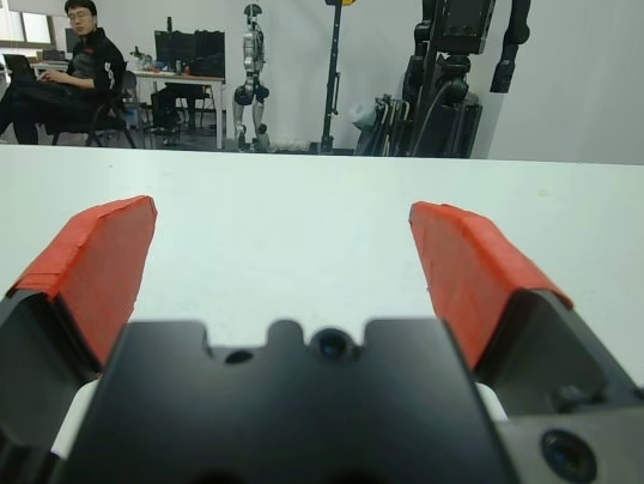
Pixel column 104, row 189 and pixel column 53, row 90: which one is nearer to the camera?
=> Pixel column 104, row 189.
Could you estimate how far pixel column 302, row 109 is from the camera (m)?
=> 3.37m.
the camera and pixel column 284, row 100 more than 8m apart? (Y/N)
=> N.
How far into the scene is pixel column 625, row 70, counting from the camera (m)?
=> 2.53m.
How far does the camera sit from pixel column 296, row 217 (m)?
=> 0.39m.
